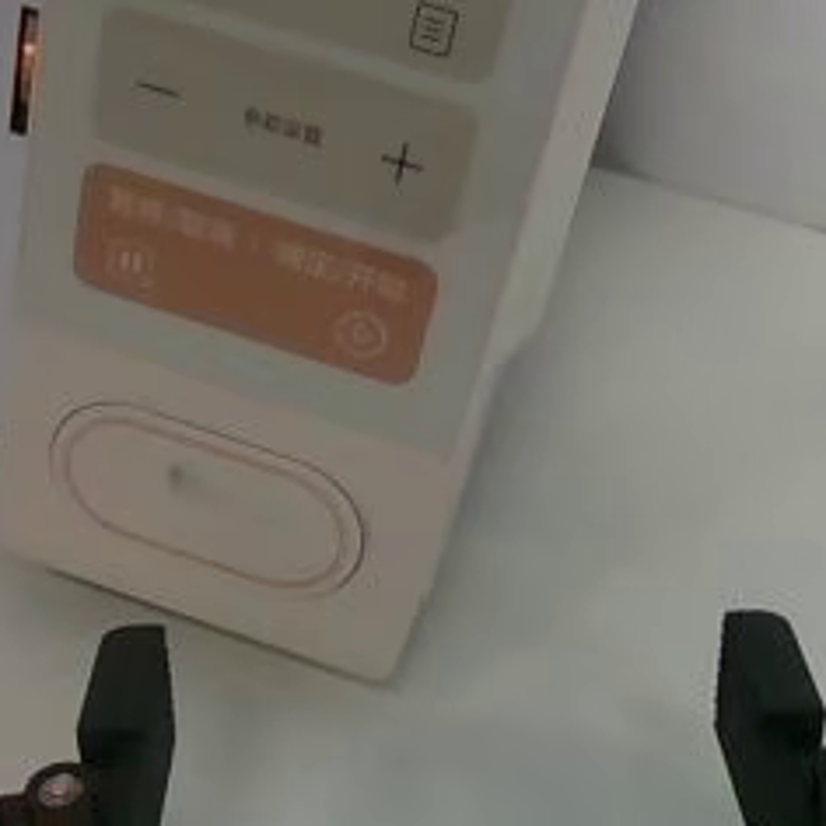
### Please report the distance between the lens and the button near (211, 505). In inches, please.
I'd estimate 9.5 in.

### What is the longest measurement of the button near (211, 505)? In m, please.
Roughly 0.058 m.

